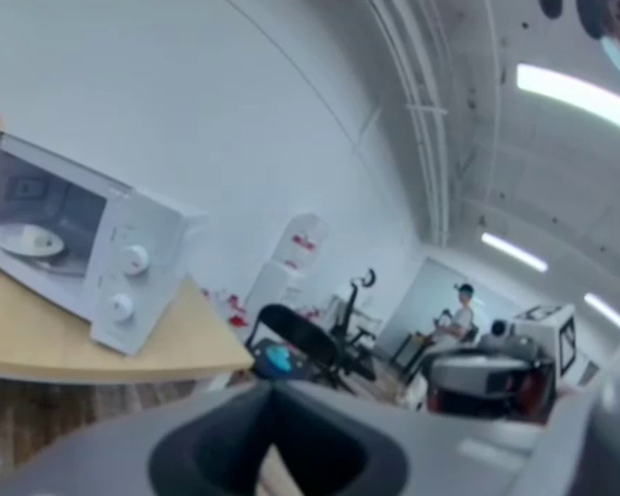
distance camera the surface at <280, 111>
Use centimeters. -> 136.3 centimeters.
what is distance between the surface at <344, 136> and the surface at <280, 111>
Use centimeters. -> 72.9 centimeters.
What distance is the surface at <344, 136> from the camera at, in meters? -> 1.889 meters.
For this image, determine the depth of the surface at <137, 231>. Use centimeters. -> 21.3 centimeters.
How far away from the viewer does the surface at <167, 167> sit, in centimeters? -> 95.9 centimeters.
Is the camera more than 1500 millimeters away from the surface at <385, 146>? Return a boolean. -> True
